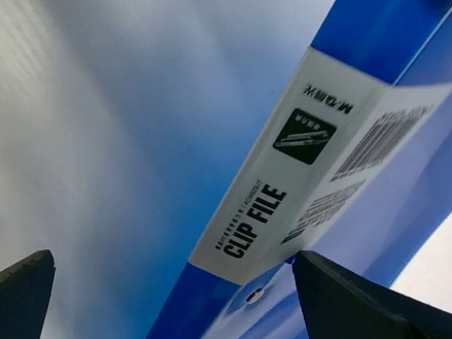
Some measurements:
**Is the statement 'the blue binder at <429, 25> is to the right of the gripper, as the camera sees it' false or true?
Options: false | true**
true

**If you had to nudge the blue binder at <429, 25> into the gripper's reach, which direction, right or left, in the camera frame would you nudge it?
Options: right | left**
left

**Is more or less of the barcode label at <321, 210> found on the photo's left half than on its right half?
Options: less | more**
less

